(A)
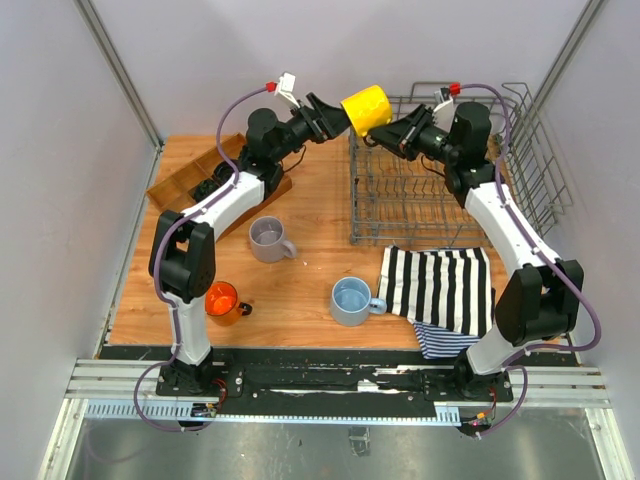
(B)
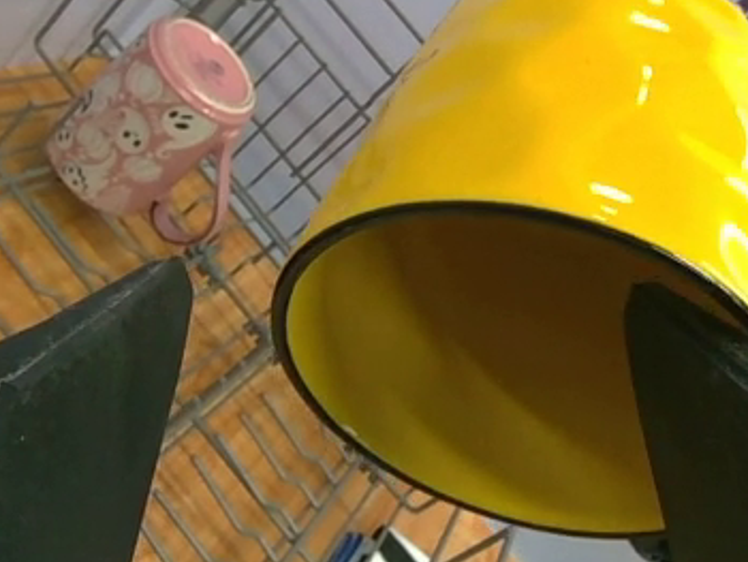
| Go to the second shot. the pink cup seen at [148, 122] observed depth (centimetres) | 51.8 |
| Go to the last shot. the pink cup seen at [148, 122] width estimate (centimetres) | 13.5 |
